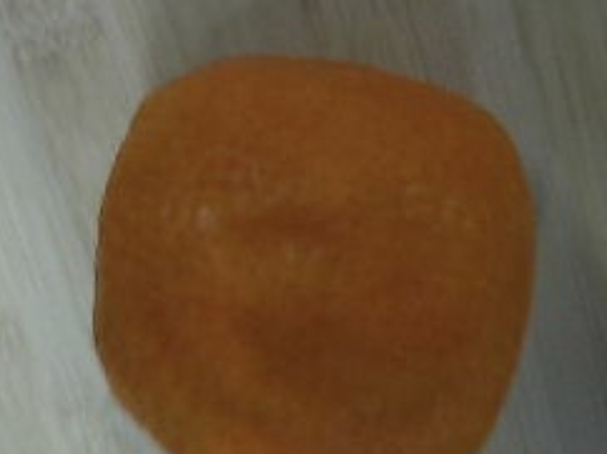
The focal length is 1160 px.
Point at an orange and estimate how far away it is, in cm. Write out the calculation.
Position in the image: (317, 237)
Edges: (99, 254), (527, 302)
Size in pixels = sqrt((527 - 99)^2 + (302 - 254)^2) = 431 px
Physical size ≈ 6.7 cm
Distance from the camera = focal length * physical size / size in pixels = 1160 * 6.7 / 431 = 18.0 cm
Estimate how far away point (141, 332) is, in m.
0.175
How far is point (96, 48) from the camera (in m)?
0.225
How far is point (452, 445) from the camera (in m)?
0.176
